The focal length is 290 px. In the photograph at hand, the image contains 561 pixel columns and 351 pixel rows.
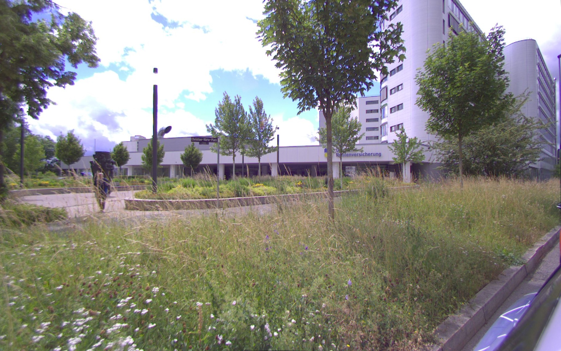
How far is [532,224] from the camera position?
6970 millimetres

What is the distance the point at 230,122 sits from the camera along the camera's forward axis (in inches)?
780

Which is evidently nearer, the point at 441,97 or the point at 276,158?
the point at 441,97

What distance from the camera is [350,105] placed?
19.0 feet

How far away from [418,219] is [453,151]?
15.8m

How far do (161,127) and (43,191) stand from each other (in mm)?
43894

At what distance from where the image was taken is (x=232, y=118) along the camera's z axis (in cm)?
2024

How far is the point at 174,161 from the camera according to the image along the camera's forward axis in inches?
2033

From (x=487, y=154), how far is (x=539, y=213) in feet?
37.5

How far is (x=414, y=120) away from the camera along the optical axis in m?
46.3

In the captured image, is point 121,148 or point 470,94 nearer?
point 470,94

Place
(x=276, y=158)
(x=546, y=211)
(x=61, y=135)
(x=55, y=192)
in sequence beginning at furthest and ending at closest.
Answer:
(x=276, y=158) → (x=61, y=135) → (x=55, y=192) → (x=546, y=211)

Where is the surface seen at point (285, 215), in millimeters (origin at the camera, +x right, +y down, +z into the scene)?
(212, 970, 6782)

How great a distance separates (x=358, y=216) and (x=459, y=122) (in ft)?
28.1

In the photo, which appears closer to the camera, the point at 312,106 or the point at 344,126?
the point at 312,106

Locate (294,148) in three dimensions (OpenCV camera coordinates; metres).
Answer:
(2.80, -3.51, 44.81)

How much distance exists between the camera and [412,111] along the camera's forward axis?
46.8 meters

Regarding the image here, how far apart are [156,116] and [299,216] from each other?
32.4ft

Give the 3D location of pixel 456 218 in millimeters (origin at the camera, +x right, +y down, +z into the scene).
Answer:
(3997, 994, 6438)

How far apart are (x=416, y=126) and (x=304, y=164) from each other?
19.7 m

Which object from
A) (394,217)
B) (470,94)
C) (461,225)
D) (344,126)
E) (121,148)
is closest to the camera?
(461,225)

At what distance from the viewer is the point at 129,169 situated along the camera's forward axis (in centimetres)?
5600

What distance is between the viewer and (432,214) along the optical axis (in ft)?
20.6
